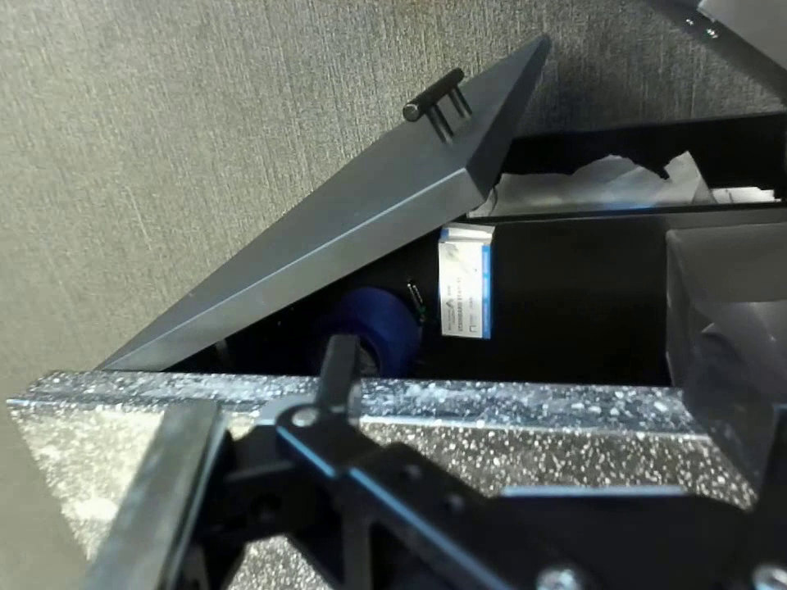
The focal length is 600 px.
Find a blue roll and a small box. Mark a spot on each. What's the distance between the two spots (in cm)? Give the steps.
Blue roll: at (392, 329), depth ≈ 66.3 cm
Small box: at (465, 283), depth ≈ 64.4 cm
Offset in the image plane ≈ 9.4 cm
Depth offset = 66.3 - 64.4 = 1.9 cm
Distance = √(offset in the image plane² + depth offset²) = √(9.4² + 1.9²) = 9.6 cm
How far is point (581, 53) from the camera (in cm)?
100.3
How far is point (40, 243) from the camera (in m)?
1.50
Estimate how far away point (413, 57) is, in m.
1.07
